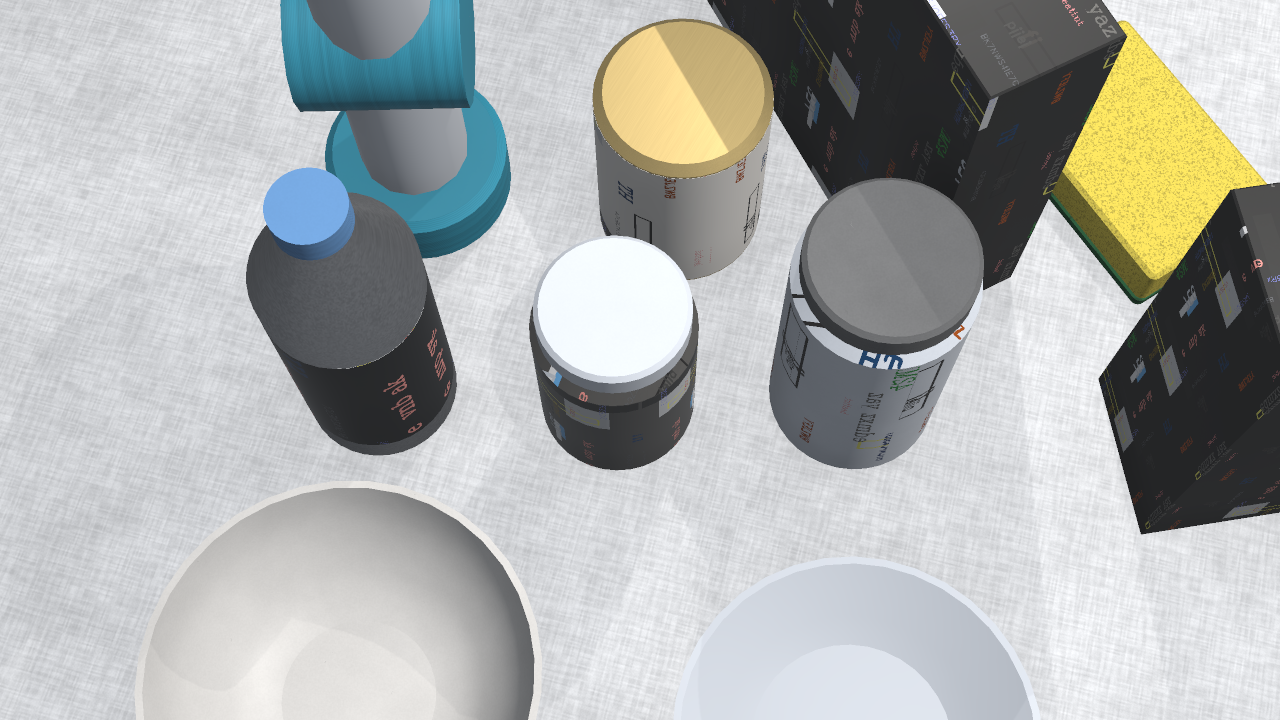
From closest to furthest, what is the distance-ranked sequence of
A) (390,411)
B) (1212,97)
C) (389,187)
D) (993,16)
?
(993,16) → (390,411) → (389,187) → (1212,97)

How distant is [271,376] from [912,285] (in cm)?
30.5

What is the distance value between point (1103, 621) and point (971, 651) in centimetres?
6.4

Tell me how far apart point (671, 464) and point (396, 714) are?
0.521 feet

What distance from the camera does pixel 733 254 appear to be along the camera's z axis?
0.769m

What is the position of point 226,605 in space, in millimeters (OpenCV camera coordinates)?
(-170, 101, 701)

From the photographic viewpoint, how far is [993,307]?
0.773 m

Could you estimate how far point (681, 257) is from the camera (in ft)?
2.463

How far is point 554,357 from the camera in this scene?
0.650 meters

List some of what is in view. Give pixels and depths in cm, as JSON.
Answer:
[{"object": "sponge", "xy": [1146, 172], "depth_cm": 76.3}]

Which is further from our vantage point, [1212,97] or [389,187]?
[1212,97]

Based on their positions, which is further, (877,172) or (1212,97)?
(1212,97)

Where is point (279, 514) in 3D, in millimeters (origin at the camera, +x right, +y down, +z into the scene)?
(-147, 63, 694)

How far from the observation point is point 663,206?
706 mm

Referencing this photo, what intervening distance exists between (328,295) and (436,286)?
0.540ft

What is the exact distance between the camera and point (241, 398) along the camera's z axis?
0.760m

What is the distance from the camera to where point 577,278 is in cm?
66.0

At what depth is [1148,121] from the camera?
2.533ft
